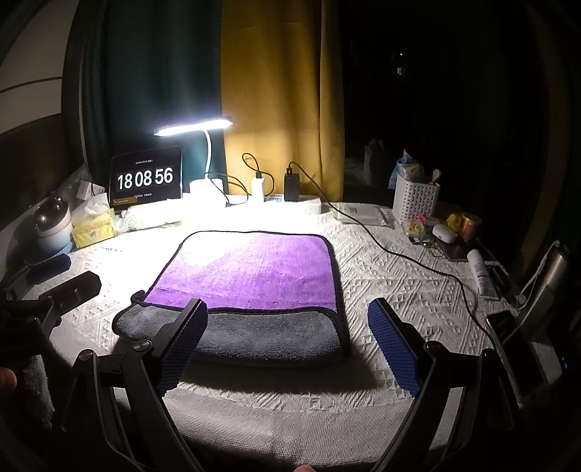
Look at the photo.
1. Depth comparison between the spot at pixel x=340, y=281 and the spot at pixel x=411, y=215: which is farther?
spot at pixel x=411, y=215
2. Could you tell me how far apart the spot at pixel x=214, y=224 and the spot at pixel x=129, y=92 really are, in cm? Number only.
54.0
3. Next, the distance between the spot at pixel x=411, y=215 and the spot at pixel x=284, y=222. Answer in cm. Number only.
32.0
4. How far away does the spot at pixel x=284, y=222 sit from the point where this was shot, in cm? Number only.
52.5
